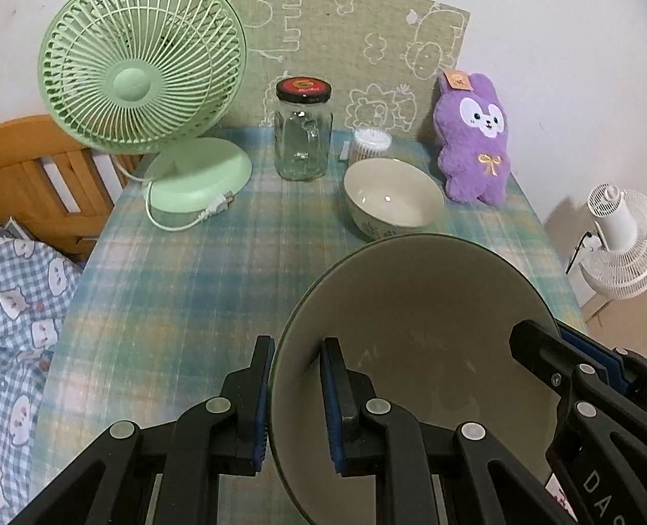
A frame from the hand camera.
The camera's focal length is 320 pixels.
> Could you work out the distance between the large grey plate at pixel (420, 347) and the checked table at pixel (199, 295)?
A. 0.26m B. 0.18m
A
> The green desk fan at pixel (143, 85) closer than the purple plush rabbit at pixel (473, 147)?
A. No B. Yes
B
> Which is more close to camera, the large grey plate at pixel (420, 347) or the checked table at pixel (199, 295)?
A. the large grey plate B. the checked table
A
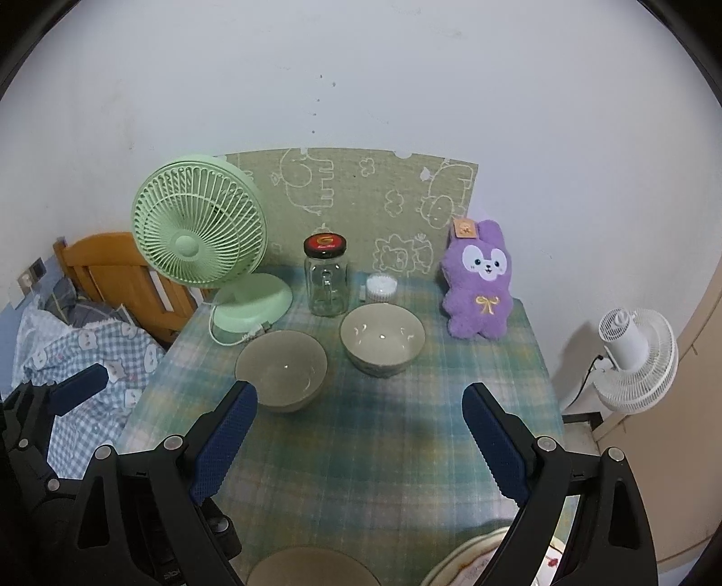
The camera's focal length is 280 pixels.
> Could you work out the distance between the spot at pixel (453, 82) and the spot at pixel (266, 431)?
A. 0.32m B. 0.62m C. 0.17m D. 1.18m
B
> The spot at pixel (195, 197) closer than the spot at pixel (453, 82)?
A. Yes B. No
A
> Which is more close to camera, the spot at pixel (414, 388) or the spot at pixel (266, 431)?
A. the spot at pixel (414, 388) B. the spot at pixel (266, 431)
B
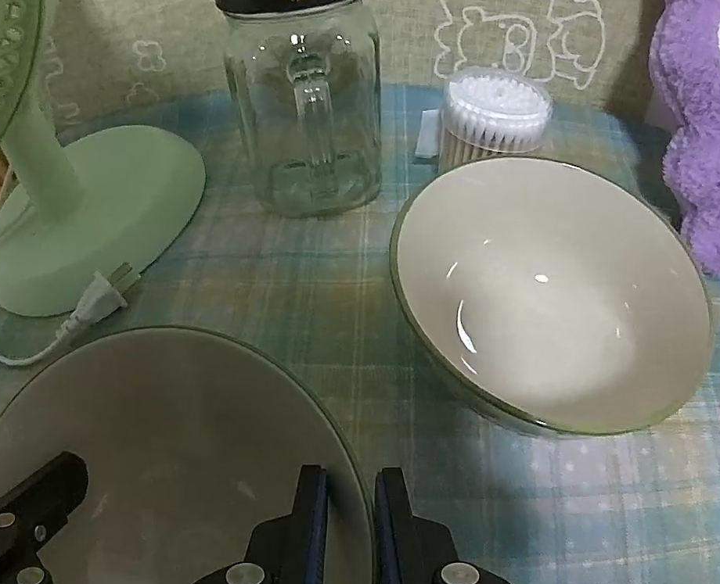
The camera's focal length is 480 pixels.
> Could you work out the distance between the spot at pixel (10, 44) and the spot at pixel (399, 130)?
A. 0.82m B. 0.25m C. 0.14m D. 0.45m
B
> The spot at pixel (445, 301) closer than the spot at pixel (460, 571)?
A. Yes B. No
B
> Which is more close to camera, the spot at pixel (10, 44) or the spot at pixel (583, 493)?
A. the spot at pixel (10, 44) B. the spot at pixel (583, 493)
A
